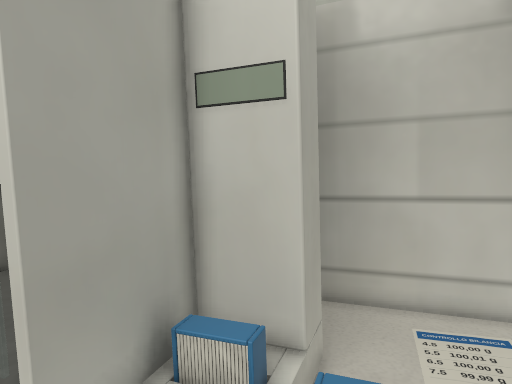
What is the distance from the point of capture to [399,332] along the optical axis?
0.612 meters

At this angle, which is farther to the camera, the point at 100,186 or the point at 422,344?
the point at 422,344

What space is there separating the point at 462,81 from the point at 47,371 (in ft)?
2.365

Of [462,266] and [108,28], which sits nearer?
[108,28]

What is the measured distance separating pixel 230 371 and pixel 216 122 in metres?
0.296

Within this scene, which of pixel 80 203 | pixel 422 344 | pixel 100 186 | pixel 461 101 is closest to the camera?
pixel 80 203

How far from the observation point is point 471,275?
649 millimetres

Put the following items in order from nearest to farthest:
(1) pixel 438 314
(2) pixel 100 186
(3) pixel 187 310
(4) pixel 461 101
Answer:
(2) pixel 100 186 < (3) pixel 187 310 < (4) pixel 461 101 < (1) pixel 438 314

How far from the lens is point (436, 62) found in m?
0.639

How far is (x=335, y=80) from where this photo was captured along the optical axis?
708mm

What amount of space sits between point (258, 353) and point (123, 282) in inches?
6.36

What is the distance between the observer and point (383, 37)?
0.668m

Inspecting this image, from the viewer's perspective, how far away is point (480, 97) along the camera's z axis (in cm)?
61.8

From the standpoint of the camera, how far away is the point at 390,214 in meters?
0.692

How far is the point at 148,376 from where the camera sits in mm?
409

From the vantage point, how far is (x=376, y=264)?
2.333ft

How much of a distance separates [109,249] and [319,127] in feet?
1.652

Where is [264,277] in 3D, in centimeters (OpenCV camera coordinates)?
(1.1, 11.1, 45.8)

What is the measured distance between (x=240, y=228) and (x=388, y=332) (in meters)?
0.351

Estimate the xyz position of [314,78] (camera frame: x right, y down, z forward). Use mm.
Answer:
(81, -157, 487)

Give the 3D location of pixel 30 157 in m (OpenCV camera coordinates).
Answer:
(-0.178, -0.027, 0.279)

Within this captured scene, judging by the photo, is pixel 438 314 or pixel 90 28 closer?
pixel 90 28

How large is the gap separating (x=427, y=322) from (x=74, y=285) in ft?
1.963
